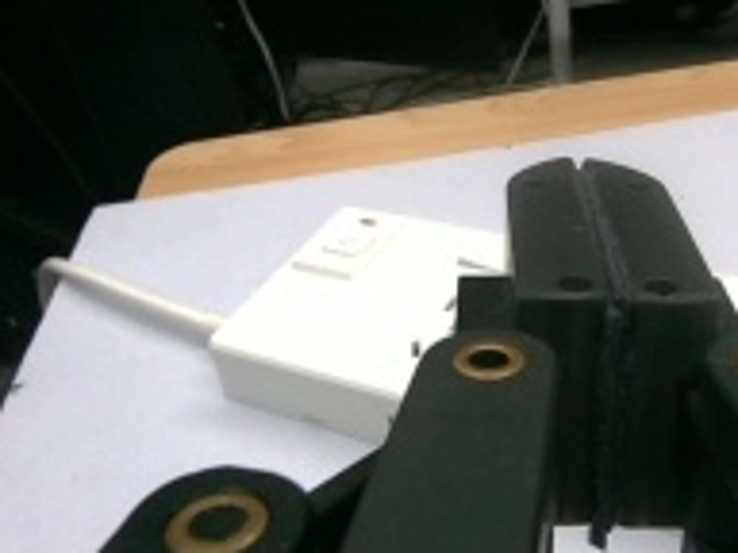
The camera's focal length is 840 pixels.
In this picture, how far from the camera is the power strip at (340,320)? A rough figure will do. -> about 284 mm
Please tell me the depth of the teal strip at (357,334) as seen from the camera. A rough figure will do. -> I can't tell, because I don't see any teal strip.
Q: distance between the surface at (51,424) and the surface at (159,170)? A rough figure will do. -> about 227 mm
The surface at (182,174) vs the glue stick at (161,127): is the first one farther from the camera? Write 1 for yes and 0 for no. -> I can't answer that: there isn't a glue stick in the photo.
